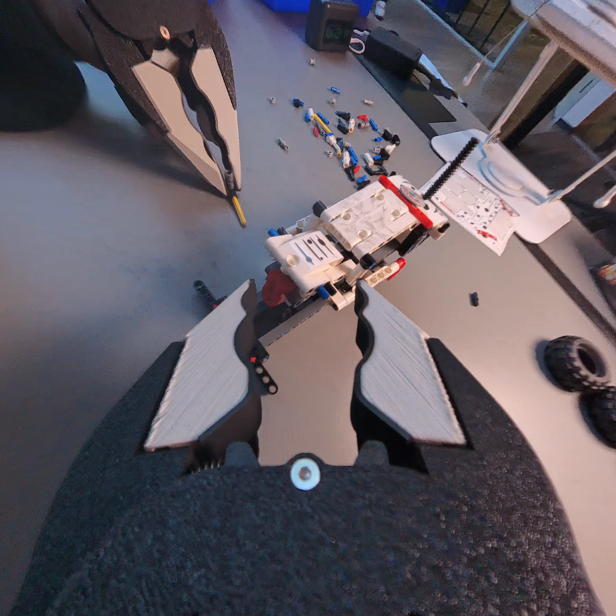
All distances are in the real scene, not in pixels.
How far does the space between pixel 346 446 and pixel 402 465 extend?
0.437ft

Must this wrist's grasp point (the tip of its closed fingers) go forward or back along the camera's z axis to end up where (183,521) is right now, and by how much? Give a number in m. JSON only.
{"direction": "back", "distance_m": 0.107}

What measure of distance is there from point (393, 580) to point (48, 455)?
192 millimetres

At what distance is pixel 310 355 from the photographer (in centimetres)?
20.8

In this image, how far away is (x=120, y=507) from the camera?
0.165 feet

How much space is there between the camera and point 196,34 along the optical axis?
0.196 metres

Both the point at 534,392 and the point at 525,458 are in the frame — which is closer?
the point at 525,458

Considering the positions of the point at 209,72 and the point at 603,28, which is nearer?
the point at 209,72

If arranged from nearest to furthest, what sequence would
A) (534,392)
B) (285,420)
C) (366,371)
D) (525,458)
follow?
(525,458) → (366,371) → (285,420) → (534,392)

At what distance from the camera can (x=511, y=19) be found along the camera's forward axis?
345.8cm

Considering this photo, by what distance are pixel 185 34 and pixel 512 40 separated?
435.6cm

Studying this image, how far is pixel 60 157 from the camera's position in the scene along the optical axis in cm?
22.8

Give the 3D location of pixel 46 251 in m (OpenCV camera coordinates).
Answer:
(-0.192, -0.041, 0.190)

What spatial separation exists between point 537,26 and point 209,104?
38.6 cm

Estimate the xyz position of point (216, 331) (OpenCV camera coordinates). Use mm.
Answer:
(-34, 9, 96)

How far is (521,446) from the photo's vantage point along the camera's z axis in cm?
6.1

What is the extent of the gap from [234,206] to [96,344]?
0.163 meters

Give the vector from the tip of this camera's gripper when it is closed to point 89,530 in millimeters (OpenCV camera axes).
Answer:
(-40, 55, -106)

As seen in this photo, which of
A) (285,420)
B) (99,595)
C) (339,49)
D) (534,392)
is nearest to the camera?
(99,595)

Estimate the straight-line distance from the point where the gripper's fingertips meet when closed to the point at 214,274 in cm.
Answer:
10.3

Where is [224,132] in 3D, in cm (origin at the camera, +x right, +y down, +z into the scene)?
(-7.3, -15.5, 22.8)

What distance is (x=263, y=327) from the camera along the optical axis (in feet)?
0.629

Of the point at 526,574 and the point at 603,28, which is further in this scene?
the point at 603,28

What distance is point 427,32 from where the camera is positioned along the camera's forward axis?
9.607 feet

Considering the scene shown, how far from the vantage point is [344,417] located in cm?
19.4

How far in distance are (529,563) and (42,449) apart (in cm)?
21.2

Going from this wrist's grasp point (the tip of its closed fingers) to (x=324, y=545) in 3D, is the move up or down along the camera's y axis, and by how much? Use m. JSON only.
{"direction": "down", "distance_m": 0.054}
